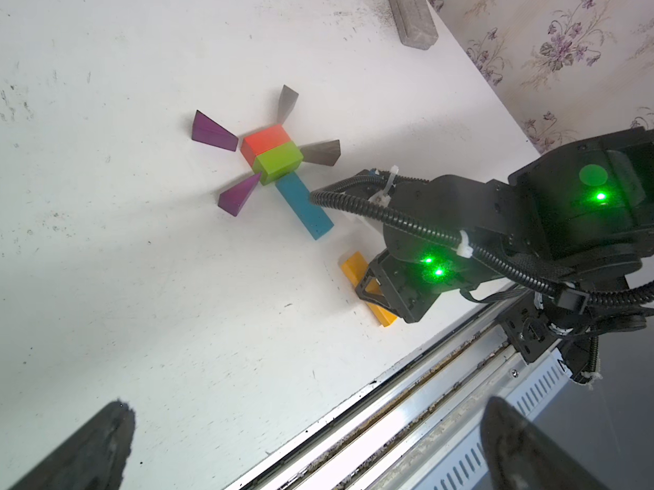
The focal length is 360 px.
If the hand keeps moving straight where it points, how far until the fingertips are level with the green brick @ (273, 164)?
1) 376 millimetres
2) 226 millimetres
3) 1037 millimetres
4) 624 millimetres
1
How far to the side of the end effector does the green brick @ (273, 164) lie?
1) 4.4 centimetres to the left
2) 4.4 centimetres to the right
1
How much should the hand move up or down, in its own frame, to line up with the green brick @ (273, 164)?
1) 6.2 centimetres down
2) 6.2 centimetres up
1
